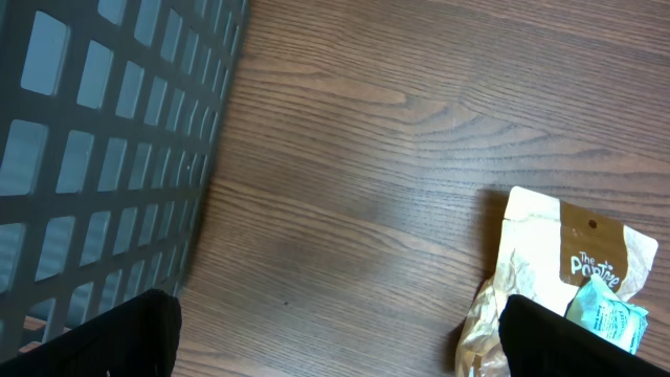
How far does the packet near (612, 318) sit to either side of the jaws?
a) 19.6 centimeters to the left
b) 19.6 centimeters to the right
b

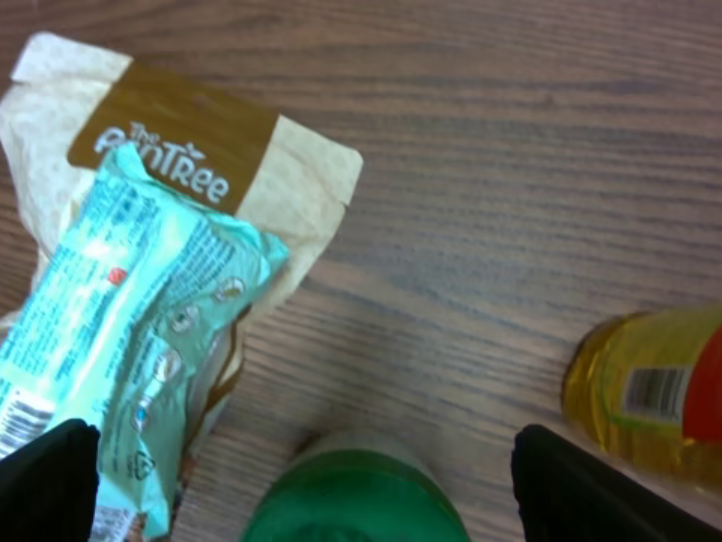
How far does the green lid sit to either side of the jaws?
0.9 centimeters to the right.

